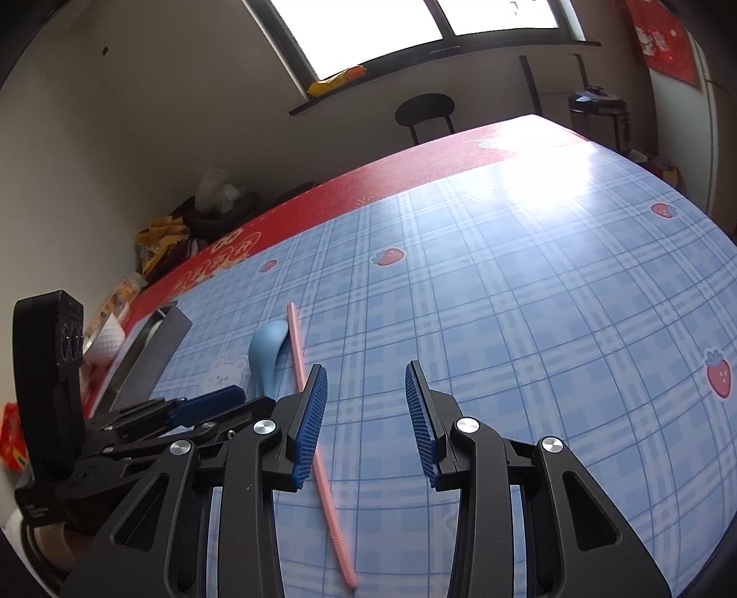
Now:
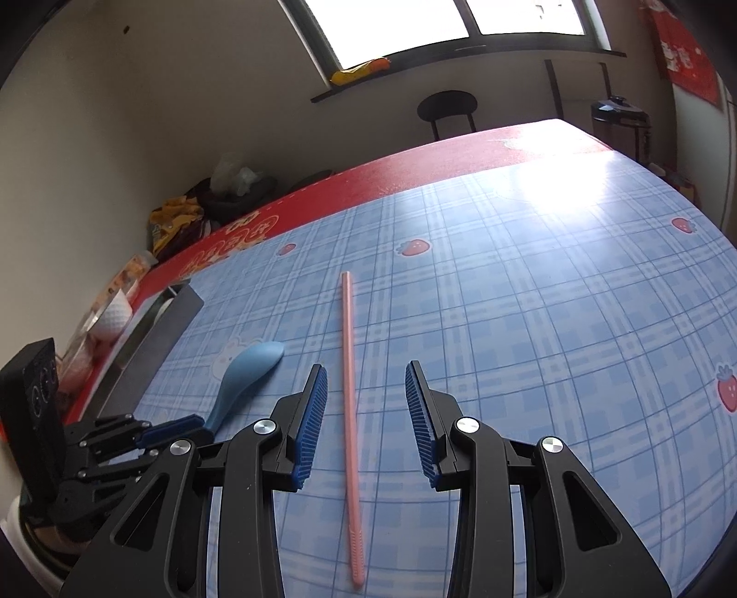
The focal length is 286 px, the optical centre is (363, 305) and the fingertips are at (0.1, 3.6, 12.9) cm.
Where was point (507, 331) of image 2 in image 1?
[480, 335]
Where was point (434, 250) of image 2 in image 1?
[408, 258]
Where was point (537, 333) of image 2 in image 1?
[511, 335]
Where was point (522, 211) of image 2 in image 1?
[495, 212]
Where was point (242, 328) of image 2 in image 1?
[228, 346]
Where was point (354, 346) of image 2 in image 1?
[333, 359]
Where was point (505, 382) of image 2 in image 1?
[479, 386]
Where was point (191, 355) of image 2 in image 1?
[182, 375]
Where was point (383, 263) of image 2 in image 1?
[359, 275]
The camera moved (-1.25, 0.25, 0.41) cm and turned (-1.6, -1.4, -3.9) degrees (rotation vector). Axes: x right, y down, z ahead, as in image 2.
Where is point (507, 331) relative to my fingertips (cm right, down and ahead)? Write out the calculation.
Same point in image 1: (480, 335)
Lens distortion: too large to triangulate
Depth ≈ 14.7 cm
Right of the camera ≈ 8.2 cm
Down from the camera ≈ 1.5 cm
Offset = (right, down, depth) - fingertips = (8.2, 1.5, 14.7) - (0.1, 3.6, 12.9) = (8.1, -2.1, 1.8) cm
Between the fingers? no
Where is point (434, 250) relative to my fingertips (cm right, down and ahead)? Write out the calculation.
Same point in image 1: (408, 258)
Lens distortion: too large to triangulate
Depth ≈ 22.6 cm
Right of the camera ≈ 5.8 cm
Down from the camera ≈ -4.5 cm
Offset = (right, down, depth) - fingertips = (5.8, -4.5, 22.6) - (0.1, 3.6, 12.9) = (5.7, -8.1, 9.7) cm
Between the fingers? no
